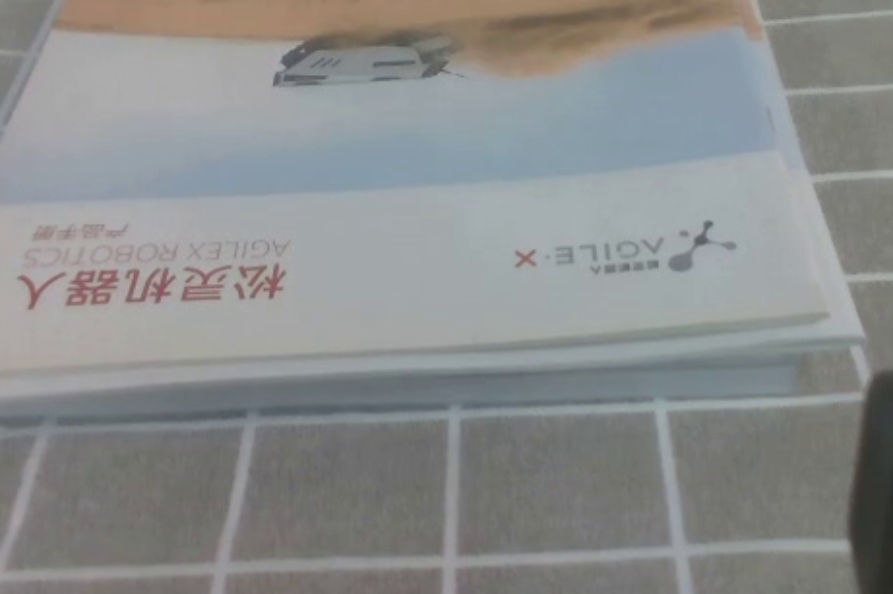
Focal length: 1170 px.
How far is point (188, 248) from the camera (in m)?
0.294
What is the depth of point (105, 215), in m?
0.304
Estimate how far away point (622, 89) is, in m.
0.329
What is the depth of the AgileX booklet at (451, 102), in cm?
32.8
